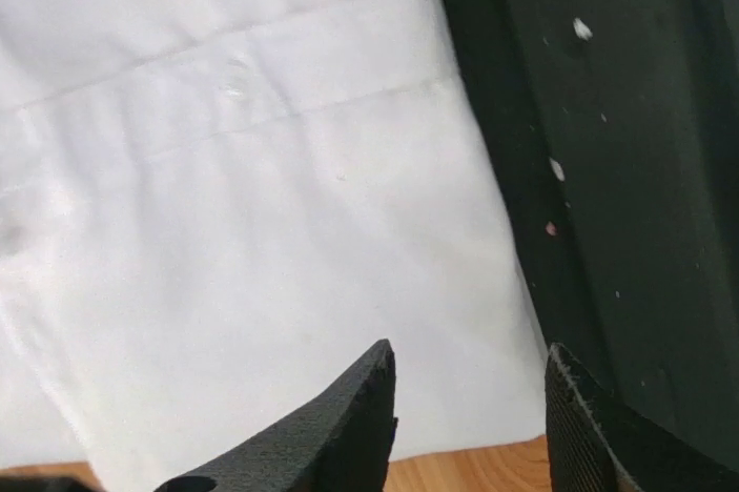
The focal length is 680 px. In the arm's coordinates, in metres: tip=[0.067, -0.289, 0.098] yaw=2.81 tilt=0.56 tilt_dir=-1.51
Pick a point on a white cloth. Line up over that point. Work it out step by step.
White cloth: at (147, 63)
Going straight down, the gripper lands at: (535, 233)
Gap right in the image ≈ -0.140 m
Gap up in the image ≈ 0.053 m
Image right, in the arm's axes = (cos(yaw), sin(yaw)) = (cos(2.81), sin(2.81)) = (-0.946, 0.326)
Image up, in the arm's axes = (-sin(yaw), cos(yaw)) = (-0.326, -0.946)
Move = gap right × image right + gap up × image up = -0.140 × (-0.946, 0.326) + 0.053 × (-0.326, -0.946) = (0.115, -0.096) m
New position = tip + move = (0.067, -0.289) + (0.115, -0.096) = (0.182, -0.385) m
Length of the move = √(0.115² + (-0.096)²) = 0.150 m
Lined up before moving (within 0.02 m)? 0.150 ≥ 0.02, so no
